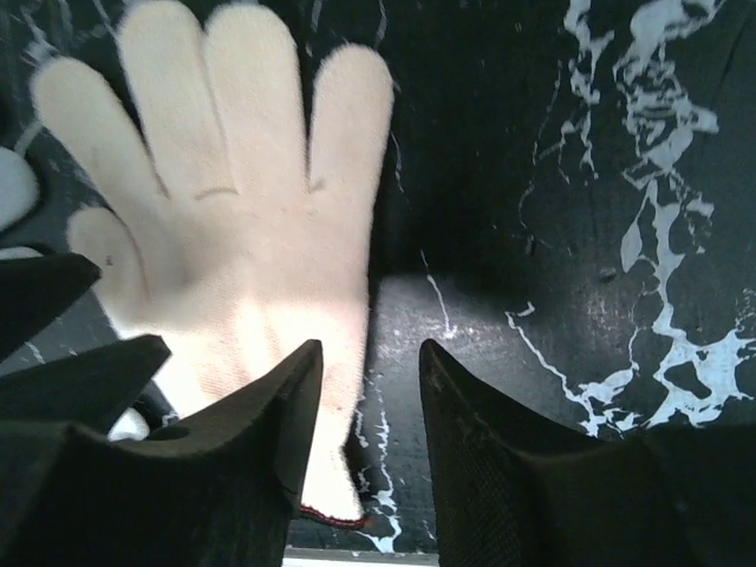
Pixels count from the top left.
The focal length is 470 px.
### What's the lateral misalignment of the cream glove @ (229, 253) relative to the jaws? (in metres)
Approximately 0.055 m left.

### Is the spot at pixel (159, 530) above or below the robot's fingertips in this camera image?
The spot at pixel (159, 530) appears below the robot's fingertips in the camera image.

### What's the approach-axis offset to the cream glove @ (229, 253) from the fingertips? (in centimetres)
4.5 cm along the approach axis.

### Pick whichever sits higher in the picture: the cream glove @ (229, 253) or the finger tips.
The cream glove @ (229, 253) is higher in the picture.

